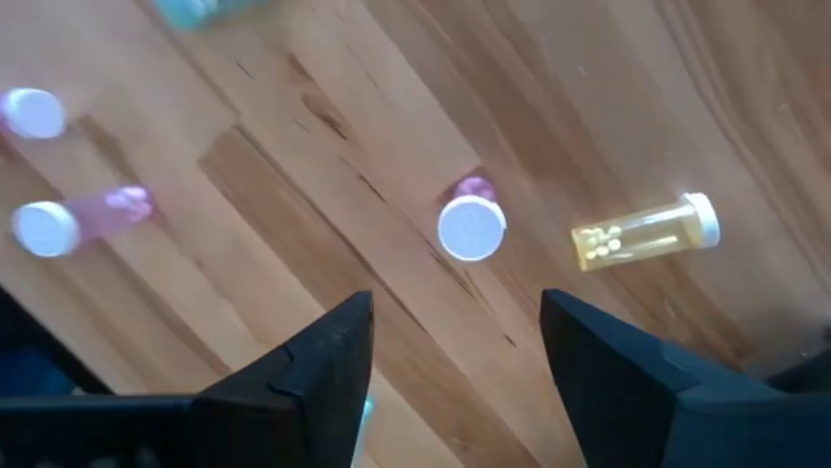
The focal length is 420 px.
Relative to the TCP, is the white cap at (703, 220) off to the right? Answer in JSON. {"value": true}
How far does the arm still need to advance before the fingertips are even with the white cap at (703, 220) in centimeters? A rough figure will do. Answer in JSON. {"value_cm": 9}
